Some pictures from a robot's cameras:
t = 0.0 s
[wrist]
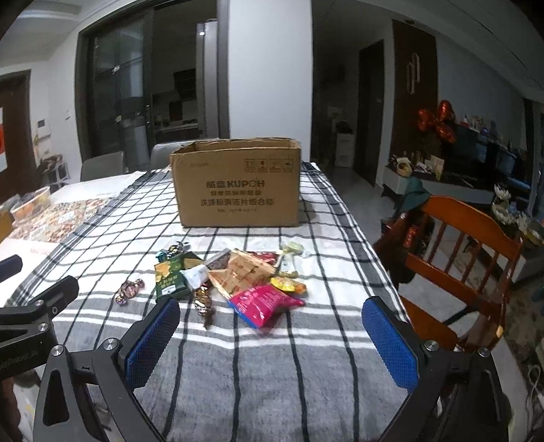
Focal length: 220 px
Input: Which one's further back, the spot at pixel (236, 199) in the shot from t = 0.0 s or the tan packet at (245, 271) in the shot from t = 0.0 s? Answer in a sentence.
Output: That's the spot at pixel (236, 199) in the shot from t = 0.0 s.
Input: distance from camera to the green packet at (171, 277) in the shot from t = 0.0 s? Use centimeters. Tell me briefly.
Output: Estimated at 27.6cm.
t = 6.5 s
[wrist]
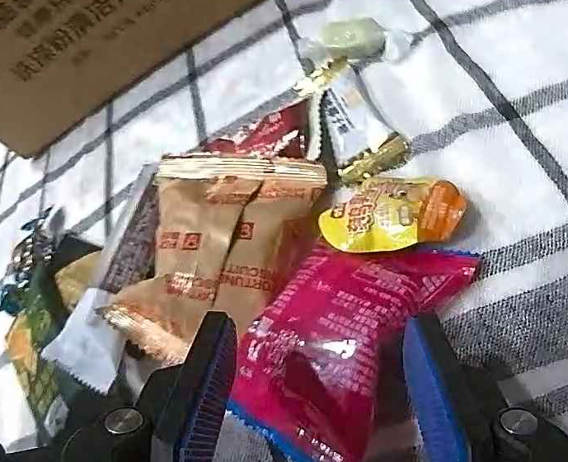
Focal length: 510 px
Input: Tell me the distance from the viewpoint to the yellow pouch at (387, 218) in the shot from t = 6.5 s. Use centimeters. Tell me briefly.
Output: Close to 15.2cm.
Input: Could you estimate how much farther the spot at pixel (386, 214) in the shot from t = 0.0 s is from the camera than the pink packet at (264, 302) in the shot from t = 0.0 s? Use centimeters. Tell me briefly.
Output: Looks like 186.9cm.
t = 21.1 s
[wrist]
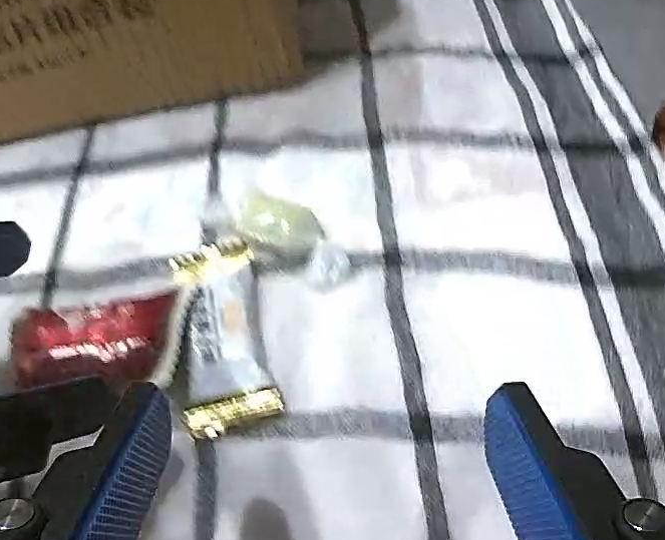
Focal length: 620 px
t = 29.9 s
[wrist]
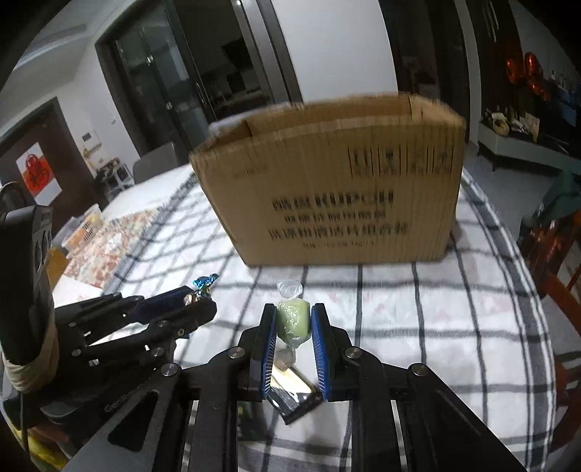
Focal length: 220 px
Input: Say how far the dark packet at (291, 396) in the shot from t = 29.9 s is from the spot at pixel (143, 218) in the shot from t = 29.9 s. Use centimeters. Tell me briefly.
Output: approx 61.0cm
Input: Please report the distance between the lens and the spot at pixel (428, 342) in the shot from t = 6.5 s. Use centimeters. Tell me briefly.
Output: Around 10.5cm.
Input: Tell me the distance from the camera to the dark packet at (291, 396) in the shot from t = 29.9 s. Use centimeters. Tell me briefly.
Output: Looks like 15.4cm.
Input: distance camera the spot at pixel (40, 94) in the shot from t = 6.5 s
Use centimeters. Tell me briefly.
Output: Maybe 27.2cm.
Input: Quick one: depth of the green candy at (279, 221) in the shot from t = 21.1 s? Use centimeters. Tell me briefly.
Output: Close to 19.2cm.
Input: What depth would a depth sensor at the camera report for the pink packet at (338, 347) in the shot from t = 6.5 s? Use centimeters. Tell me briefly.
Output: Maybe 13.4cm.
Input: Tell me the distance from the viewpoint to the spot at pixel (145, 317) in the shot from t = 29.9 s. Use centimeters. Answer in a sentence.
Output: It's about 13.4cm away.
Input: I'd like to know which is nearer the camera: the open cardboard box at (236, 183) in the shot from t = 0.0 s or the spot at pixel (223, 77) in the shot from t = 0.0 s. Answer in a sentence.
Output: The open cardboard box at (236, 183) in the shot from t = 0.0 s is nearer the lens.
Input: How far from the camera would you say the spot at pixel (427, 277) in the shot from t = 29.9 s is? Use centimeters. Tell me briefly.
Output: Close to 20.2cm.
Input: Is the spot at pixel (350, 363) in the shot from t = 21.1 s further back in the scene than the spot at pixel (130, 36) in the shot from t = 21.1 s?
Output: No.
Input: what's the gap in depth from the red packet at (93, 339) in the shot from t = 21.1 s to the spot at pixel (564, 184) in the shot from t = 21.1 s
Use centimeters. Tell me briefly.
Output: 3.1cm, approximately.
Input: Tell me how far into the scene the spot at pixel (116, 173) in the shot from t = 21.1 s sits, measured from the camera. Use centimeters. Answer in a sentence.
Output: Its depth is about 22.9cm.
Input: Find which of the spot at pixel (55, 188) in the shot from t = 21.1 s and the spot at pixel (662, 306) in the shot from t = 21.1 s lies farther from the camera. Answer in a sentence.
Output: The farther one is the spot at pixel (55, 188) in the shot from t = 21.1 s.
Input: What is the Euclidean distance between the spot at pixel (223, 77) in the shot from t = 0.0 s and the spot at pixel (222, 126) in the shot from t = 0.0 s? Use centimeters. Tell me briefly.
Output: ~37.8cm
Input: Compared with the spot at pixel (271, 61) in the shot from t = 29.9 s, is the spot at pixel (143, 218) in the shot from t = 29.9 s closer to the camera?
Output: Yes.
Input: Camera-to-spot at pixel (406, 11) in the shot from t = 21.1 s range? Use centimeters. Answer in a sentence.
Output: It's roughly 26.3cm from the lens.
